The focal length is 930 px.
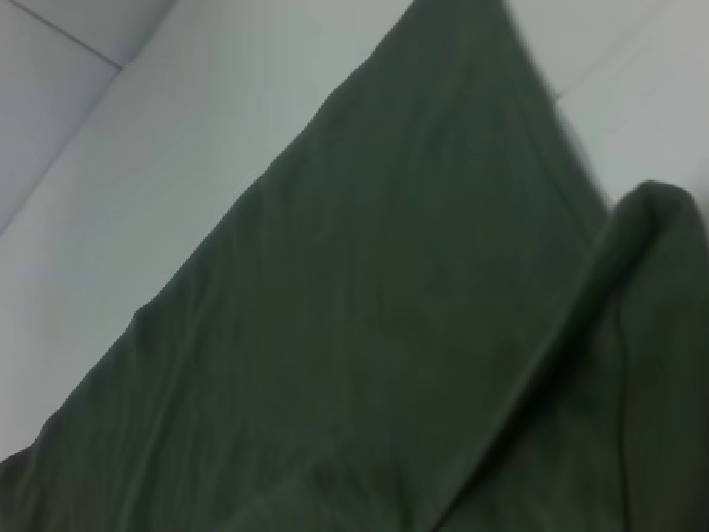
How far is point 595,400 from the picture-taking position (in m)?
0.284

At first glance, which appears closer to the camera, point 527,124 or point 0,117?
point 527,124

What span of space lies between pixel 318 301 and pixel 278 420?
0.198 feet

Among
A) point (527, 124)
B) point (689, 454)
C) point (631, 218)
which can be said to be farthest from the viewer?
point (527, 124)

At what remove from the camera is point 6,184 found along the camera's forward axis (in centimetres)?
106.6

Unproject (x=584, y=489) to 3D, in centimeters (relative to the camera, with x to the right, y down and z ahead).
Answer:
(6.6, 6.5, 27.1)

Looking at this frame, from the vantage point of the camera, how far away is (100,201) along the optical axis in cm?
86.0

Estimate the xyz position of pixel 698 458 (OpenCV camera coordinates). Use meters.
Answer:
(0.090, 0.050, 0.248)

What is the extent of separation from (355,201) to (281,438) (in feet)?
0.405

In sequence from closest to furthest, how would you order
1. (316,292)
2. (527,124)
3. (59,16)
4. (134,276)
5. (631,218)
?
(631,218)
(527,124)
(316,292)
(134,276)
(59,16)

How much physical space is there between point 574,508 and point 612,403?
0.108 feet

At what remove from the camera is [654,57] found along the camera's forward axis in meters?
0.339

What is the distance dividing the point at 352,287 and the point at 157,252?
283 mm

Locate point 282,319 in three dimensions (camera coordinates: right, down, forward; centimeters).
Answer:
(-3.6, 2.7, 46.9)

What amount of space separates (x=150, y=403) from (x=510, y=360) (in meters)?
0.290

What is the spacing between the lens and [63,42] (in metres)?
0.966

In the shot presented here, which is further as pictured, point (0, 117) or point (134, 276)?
point (0, 117)

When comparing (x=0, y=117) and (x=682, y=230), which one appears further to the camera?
(x=0, y=117)

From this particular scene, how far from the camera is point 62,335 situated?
76.8 cm

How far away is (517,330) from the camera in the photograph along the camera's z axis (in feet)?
1.070

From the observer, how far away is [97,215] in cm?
84.3

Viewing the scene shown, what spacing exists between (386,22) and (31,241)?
610 millimetres

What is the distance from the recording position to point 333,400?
0.397m
